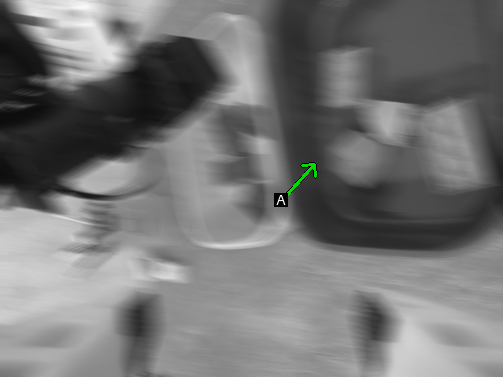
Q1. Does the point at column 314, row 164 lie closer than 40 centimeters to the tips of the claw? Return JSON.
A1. {"answer": true}

